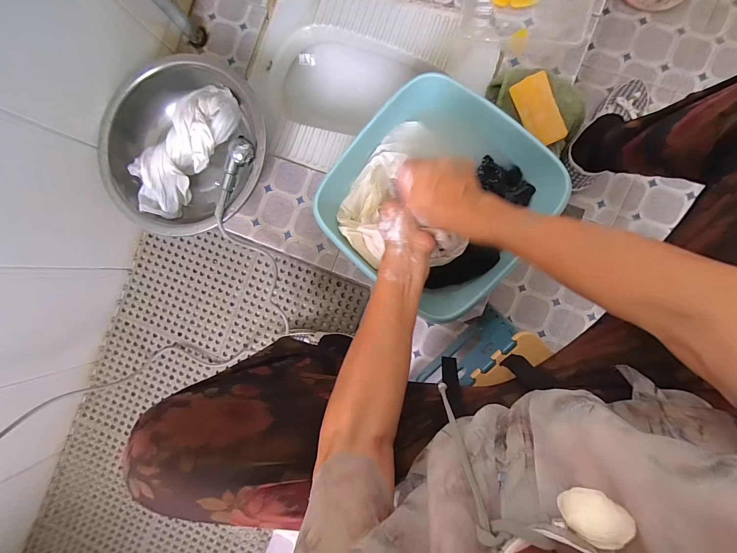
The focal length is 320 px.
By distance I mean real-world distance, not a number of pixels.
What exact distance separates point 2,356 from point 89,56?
76.6cm

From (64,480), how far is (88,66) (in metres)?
1.037

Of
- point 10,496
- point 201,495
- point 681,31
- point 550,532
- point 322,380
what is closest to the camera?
point 550,532

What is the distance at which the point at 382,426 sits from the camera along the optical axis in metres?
0.321

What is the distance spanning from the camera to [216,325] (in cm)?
78.4

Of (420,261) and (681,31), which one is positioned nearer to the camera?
(420,261)

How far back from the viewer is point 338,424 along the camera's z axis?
321 millimetres

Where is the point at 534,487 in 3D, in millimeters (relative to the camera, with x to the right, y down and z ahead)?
(102, 129, 194)

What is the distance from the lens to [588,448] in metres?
0.199

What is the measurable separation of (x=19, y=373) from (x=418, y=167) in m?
1.180

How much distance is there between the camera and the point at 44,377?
0.908 metres

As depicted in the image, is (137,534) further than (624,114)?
Yes

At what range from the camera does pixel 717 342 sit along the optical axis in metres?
0.215

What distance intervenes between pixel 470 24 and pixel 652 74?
0.405 m

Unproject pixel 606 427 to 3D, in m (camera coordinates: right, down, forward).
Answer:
(0.143, 0.091, 0.191)

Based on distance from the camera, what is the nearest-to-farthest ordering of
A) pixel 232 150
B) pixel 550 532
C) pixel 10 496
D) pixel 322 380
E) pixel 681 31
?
pixel 550 532
pixel 322 380
pixel 232 150
pixel 681 31
pixel 10 496

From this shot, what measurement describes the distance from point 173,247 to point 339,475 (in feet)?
2.406

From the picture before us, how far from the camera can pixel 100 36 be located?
22.44 inches

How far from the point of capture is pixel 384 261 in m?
0.390

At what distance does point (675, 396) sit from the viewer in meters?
0.284

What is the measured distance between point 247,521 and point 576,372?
0.367 meters

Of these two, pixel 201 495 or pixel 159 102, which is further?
pixel 159 102

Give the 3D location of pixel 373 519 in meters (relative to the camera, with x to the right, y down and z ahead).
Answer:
(0.003, 0.182, 0.238)
